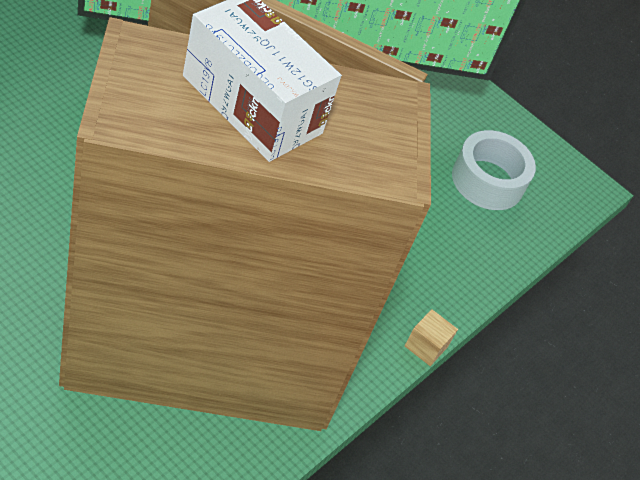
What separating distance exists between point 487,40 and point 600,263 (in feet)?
3.179

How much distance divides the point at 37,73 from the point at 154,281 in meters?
0.567

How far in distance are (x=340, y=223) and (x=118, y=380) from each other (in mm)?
369

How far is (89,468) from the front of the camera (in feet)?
3.879

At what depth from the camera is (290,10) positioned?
3.538 feet

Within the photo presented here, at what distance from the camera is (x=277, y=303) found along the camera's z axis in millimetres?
1082

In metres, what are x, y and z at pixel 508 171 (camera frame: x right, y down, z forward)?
(0.269, -0.098, 1.591)

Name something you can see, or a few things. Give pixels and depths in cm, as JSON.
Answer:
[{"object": "box", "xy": [260, 75], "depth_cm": 90.7}, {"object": "block", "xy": [431, 337], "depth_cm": 133.6}]

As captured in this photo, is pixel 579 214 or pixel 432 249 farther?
pixel 579 214

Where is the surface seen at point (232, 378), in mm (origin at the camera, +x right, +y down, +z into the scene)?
(-94, 148, 1193)

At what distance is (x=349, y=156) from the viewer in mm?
976

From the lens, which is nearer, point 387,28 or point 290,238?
point 290,238

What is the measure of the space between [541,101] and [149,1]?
139.3 cm

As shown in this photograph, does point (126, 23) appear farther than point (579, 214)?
No

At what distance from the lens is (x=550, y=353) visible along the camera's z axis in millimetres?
2180

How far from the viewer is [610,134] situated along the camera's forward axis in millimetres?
2617

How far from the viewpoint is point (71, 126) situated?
1.469 meters

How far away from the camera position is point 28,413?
3.955 feet
